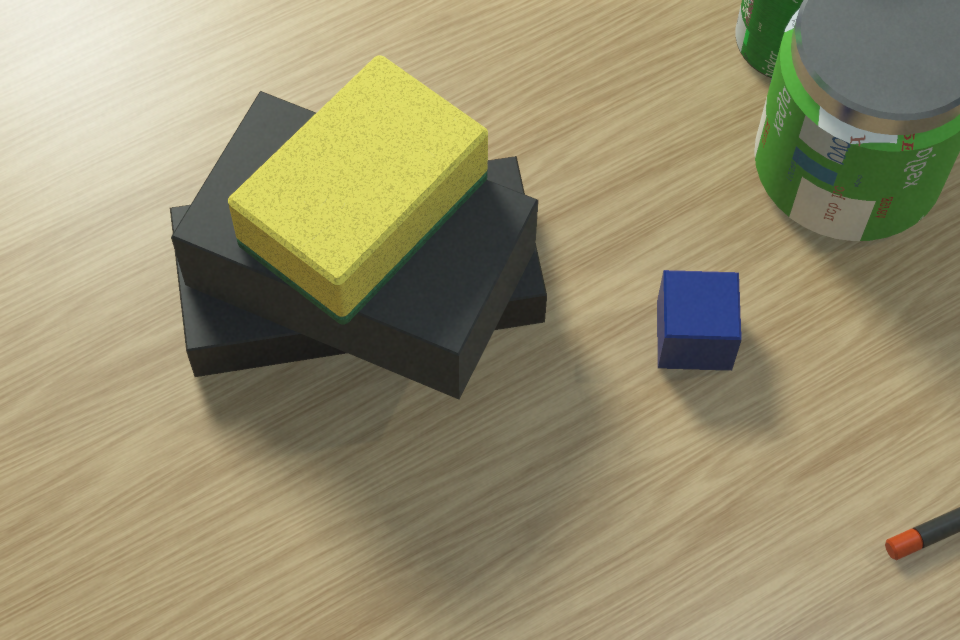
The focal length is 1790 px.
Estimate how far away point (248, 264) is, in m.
0.73
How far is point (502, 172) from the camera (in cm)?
80.2
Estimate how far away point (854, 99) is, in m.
0.73
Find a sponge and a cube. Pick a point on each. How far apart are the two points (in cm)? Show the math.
Sponge: pixel (360, 188), depth ≈ 70.4 cm
Cube: pixel (698, 320), depth ≈ 76.3 cm
Gap in the image plane ≈ 14.9 cm
Depth gap = 76.3 - 70.4 = 5.9 cm
Straight-line distance = √(gap in the image plane² + depth gap²) = √(14.9² + 5.9²) = 16.0 cm
